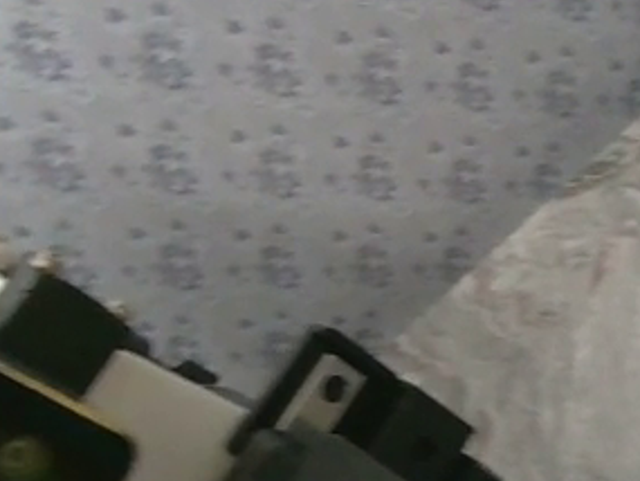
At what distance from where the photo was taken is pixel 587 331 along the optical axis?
0.616m

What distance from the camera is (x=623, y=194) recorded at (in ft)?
2.255

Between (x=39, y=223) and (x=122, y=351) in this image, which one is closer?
(x=122, y=351)

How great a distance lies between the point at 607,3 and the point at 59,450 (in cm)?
72.5

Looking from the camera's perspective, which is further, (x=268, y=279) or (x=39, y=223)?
(x=268, y=279)

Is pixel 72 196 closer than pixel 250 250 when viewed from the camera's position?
Yes

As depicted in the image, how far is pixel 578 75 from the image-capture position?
0.784 meters

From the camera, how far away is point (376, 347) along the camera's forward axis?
0.847 m

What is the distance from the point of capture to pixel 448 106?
2.513ft

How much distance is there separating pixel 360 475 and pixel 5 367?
0.059m

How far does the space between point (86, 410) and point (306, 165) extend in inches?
24.05

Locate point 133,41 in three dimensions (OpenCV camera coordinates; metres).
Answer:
(-0.137, -0.148, 0.685)

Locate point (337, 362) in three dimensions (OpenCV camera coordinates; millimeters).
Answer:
(4, 26, 187)

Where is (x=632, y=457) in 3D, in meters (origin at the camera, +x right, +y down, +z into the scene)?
(0.194, 0.135, 0.521)

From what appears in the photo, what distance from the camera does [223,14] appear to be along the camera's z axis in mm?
692

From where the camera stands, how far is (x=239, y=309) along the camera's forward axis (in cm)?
79.4

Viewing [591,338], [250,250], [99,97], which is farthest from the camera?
[250,250]

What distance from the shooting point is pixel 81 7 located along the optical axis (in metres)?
0.668

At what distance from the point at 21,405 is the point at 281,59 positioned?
0.598m

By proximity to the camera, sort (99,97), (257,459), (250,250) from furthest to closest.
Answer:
(250,250), (99,97), (257,459)

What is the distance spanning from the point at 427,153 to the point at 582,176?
0.450 feet

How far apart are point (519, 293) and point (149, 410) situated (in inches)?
21.82

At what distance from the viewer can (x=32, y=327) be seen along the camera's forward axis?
0.155 metres
